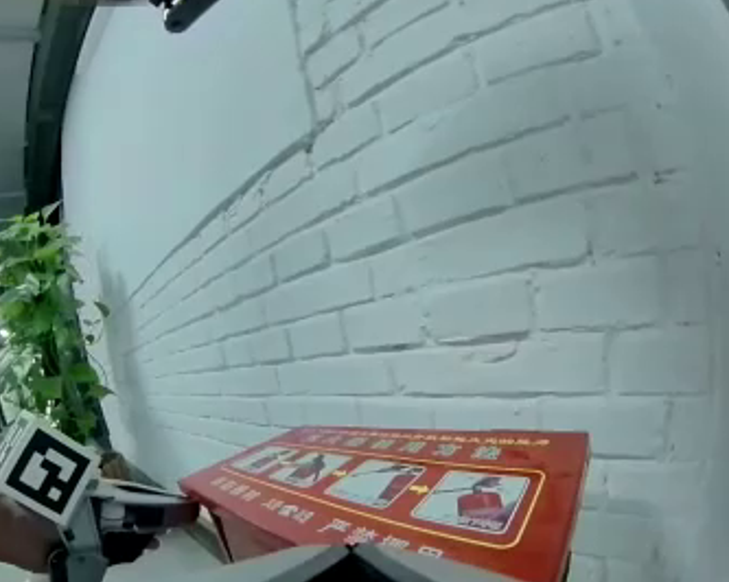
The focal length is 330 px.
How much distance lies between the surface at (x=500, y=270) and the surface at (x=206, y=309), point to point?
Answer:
0.620 meters
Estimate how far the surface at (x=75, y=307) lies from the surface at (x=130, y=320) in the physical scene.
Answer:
0.305 meters
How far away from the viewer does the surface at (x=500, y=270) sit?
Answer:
0.321 meters
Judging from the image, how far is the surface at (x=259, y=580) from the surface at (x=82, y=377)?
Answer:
1.549 meters
